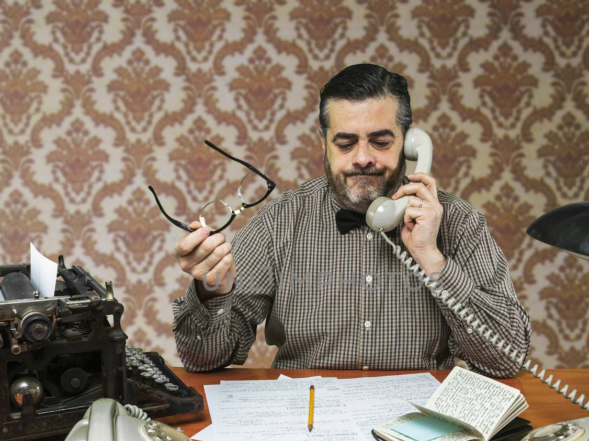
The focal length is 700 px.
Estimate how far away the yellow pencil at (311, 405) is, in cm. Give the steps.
Opposite edges: (312, 385), (310, 432)
Real size parallel to the image plane ~ 9.0 cm
Size in the image = sqrt((312 - 310)**2 + (432 - 385)**2) = 47 px
Depth = focal length * real size / size in the image = 700 * 9.0 / 47 = 134.0 cm
